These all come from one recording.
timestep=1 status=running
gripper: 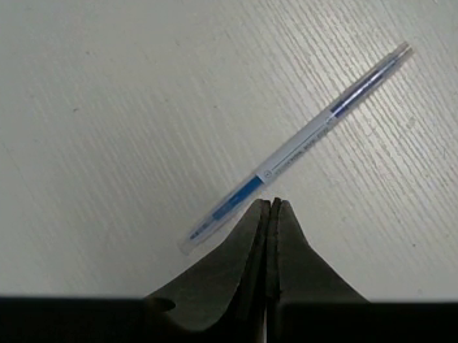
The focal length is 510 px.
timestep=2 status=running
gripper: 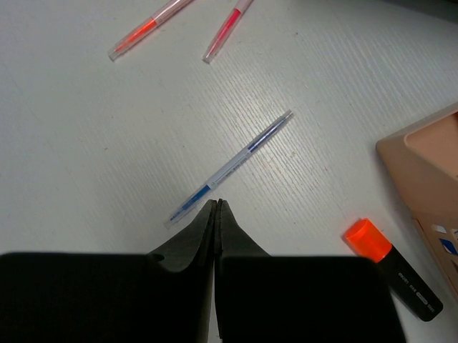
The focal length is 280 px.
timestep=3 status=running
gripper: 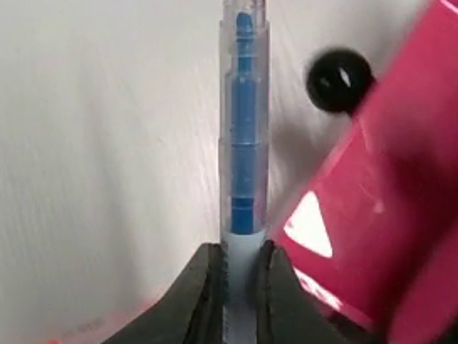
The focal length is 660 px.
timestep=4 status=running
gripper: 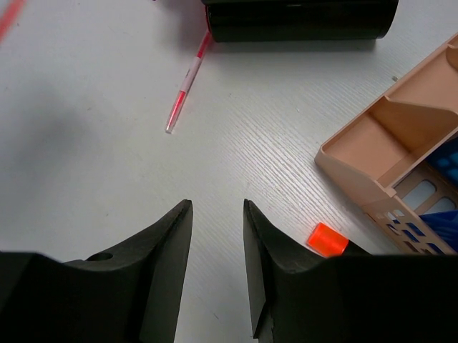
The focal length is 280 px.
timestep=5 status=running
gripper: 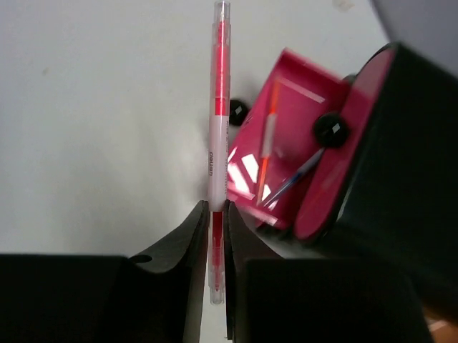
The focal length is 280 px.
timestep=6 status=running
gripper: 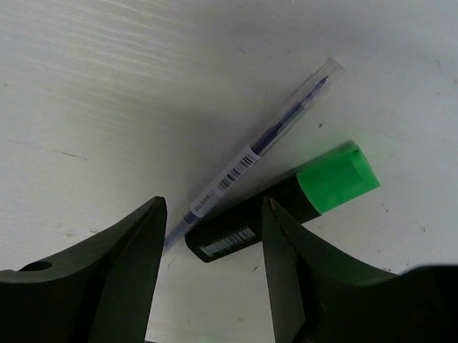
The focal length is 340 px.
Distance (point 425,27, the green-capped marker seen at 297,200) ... 9.2 centimetres
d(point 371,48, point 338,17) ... 2.0 centimetres
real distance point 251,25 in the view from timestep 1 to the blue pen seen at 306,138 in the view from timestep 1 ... 6.5 centimetres
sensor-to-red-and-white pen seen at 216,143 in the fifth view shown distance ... 13.9 centimetres
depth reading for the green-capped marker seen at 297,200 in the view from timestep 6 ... 17.0 centimetres
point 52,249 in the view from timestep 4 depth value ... 33.8 centimetres
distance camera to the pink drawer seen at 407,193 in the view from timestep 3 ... 30.9 centimetres
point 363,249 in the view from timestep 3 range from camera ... 30.3 centimetres
